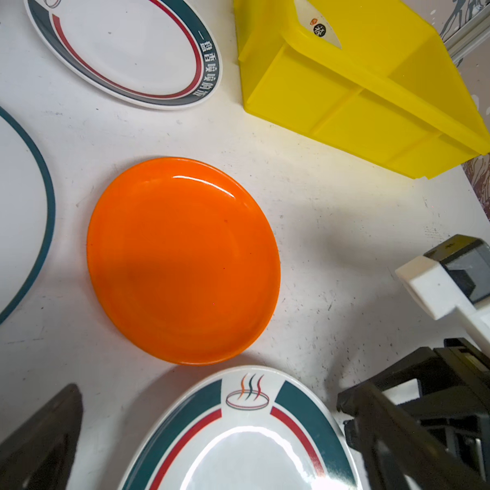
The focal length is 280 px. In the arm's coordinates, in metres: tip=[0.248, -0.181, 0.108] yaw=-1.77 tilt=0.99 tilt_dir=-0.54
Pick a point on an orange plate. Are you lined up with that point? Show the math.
Orange plate: pixel (183, 262)
Spot straight below the gripper: (143, 391)
Gap right in the image ≈ 0.022 m
Gap up in the image ≈ 0.083 m
Image right, in the arm's axes = (cos(yaw), sin(yaw)) = (cos(-1.77), sin(-1.77)) = (-0.198, -0.980)
Image up, in the arm's axes = (-sin(yaw), cos(yaw)) = (0.980, -0.198)
Move = gap right × image right + gap up × image up = 0.022 × (-0.198, -0.980) + 0.083 × (0.980, -0.198) = (0.077, -0.038) m
Goal = tip + move = (0.248, -0.181) + (0.077, -0.038) = (0.325, -0.219) m
Distance to move = √(0.077² + (-0.038)²) = 0.086 m
Lined up (within 0.02 m)? 0.086 ≥ 0.02, so no
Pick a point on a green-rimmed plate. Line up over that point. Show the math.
Green-rimmed plate: pixel (249, 433)
Spot straight below the gripper: (143, 391)
Gap right in the image ≈ 0.077 m
Gap up in the image ≈ -0.026 m
Image right, in the arm's axes = (cos(yaw), sin(yaw)) = (cos(-1.77), sin(-1.77)) = (-0.198, -0.980)
Image up, in the arm's axes = (-sin(yaw), cos(yaw)) = (0.980, -0.198)
Move = gap right × image right + gap up × image up = 0.077 × (-0.198, -0.980) + (-0.026) × (0.980, -0.198) = (-0.041, -0.070) m
Goal = tip + move = (0.248, -0.181) + (-0.041, -0.070) = (0.207, -0.251) m
Distance to move = √((-0.041)² + (-0.070)²) = 0.081 m
Lined up to begin with (within 0.02 m)? 0.081 ≥ 0.02, so no
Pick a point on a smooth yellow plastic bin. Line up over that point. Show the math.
Smooth yellow plastic bin: pixel (377, 97)
Spot straight below the gripper: (143, 391)
Gap right in the image ≈ 0.204 m
Gap up in the image ≈ 0.262 m
Image right, in the arm's axes = (cos(yaw), sin(yaw)) = (cos(-1.77), sin(-1.77)) = (-0.198, -0.980)
Image up, in the arm's axes = (-sin(yaw), cos(yaw)) = (0.980, -0.198)
Move = gap right × image right + gap up × image up = 0.204 × (-0.198, -0.980) + 0.262 × (0.980, -0.198) = (0.216, -0.252) m
Goal = tip + move = (0.248, -0.181) + (0.216, -0.252) = (0.464, -0.433) m
Distance to move = √(0.216² + (-0.252)²) = 0.332 m
Lined up to begin with (within 0.02 m)? 0.332 ≥ 0.02, so no
